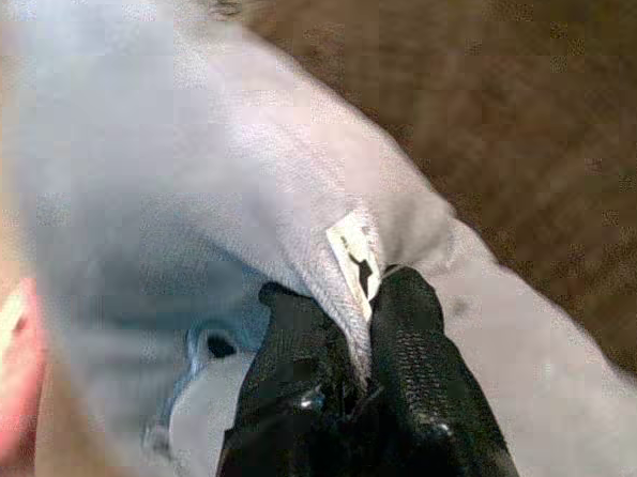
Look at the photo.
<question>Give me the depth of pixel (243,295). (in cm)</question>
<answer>About 10.2 cm.</answer>
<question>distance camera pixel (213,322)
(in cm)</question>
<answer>Around 11.4 cm.</answer>
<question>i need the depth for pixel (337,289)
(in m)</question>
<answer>It's 0.073 m away.</answer>
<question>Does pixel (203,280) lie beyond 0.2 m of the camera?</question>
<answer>No.</answer>
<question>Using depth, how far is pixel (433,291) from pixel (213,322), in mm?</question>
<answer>Estimated: 62 mm.</answer>
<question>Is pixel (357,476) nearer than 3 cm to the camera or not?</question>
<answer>No.</answer>
